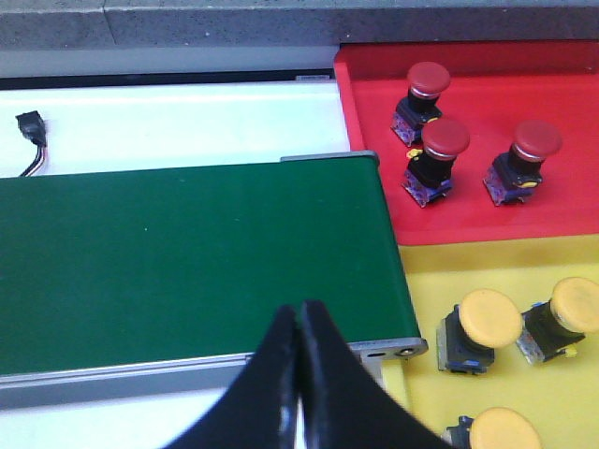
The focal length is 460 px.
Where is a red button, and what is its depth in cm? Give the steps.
Location: (429, 79)
Opposite edges: (408, 78), (449, 78)
Size in the image = 449 - 408 = 41 px
True size ≈ 3.6 cm
Distance from the camera = focal length × true size / size in the image = 460 × 3.6 / 41 = 40.4 cm
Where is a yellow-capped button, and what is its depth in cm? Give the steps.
Location: (489, 317)
Opposite edges: (464, 330), (515, 305)
Size in the image = √((515 - 464)² + (330 - 305)²) = 57 px
True size ≈ 3.6 cm
Distance from the camera = focal length × true size / size in the image = 460 × 3.6 / 57 = 29.1 cm
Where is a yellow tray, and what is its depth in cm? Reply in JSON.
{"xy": [554, 393], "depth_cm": 33.2}
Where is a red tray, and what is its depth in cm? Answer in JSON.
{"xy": [506, 83], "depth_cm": 52.1}
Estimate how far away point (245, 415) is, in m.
0.068
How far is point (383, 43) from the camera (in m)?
0.480
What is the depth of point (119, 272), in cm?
30.6
